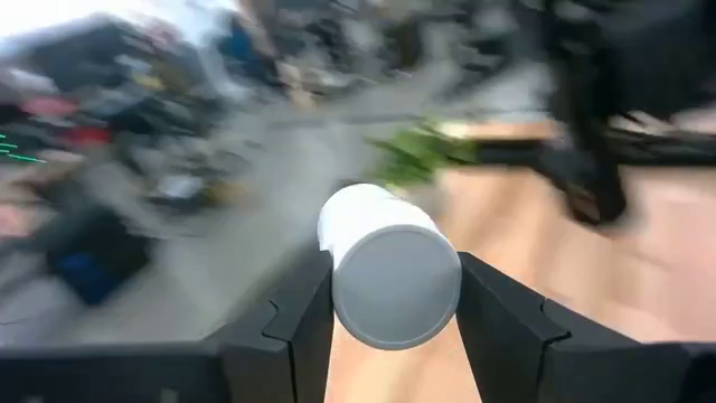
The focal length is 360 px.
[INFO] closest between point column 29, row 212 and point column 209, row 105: point column 29, row 212
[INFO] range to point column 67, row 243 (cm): 215
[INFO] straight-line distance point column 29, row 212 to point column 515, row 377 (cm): 328
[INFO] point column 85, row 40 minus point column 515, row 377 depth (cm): 223
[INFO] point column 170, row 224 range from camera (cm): 287
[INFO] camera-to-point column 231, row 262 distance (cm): 219
